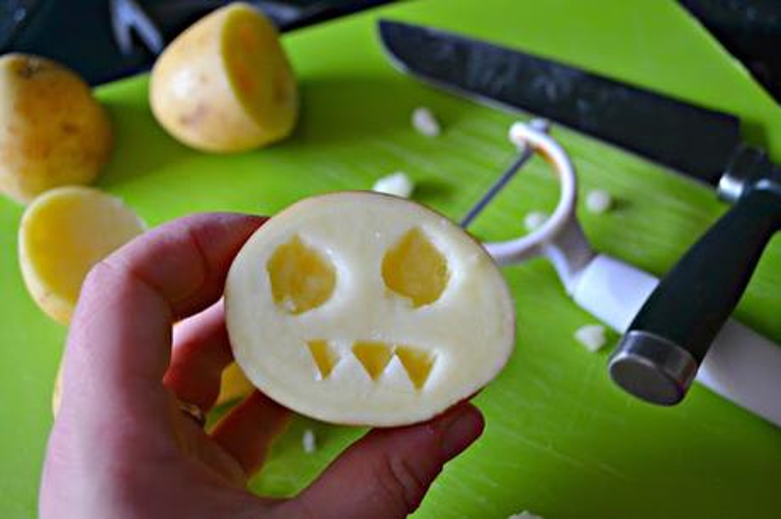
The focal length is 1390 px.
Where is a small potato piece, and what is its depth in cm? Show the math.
Location: (70, 243)
Edges: (33, 297), (104, 194)
Apparent size = √((104 - 33)² + (297 - 194)²) = 125 px
Real size ≈ 3.8 cm
Depth = focal length × real size / apparent size = 1390 × 3.8 / 125 = 42.3 cm
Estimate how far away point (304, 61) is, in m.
0.509
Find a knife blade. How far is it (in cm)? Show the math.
Location: (569, 99)
Edges: (379, 31), (736, 150)
Apparent size = √((736 - 379)² + (150 - 31)²) = 376 px
Real size ≈ 12.7 cm
Depth = focal length × real size / apparent size = 1390 × 12.7 / 376 = 46.9 cm
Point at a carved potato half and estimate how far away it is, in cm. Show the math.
Location: (365, 311)
Edges: (226, 294), (511, 328)
Apparent size = √((511 - 226)² + (328 - 294)²) = 287 px
Real size ≈ 6.6 cm
Depth = focal length × real size / apparent size = 1390 × 6.6 / 287 = 32.0 cm
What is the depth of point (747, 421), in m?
0.395
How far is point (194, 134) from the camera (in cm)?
46.2
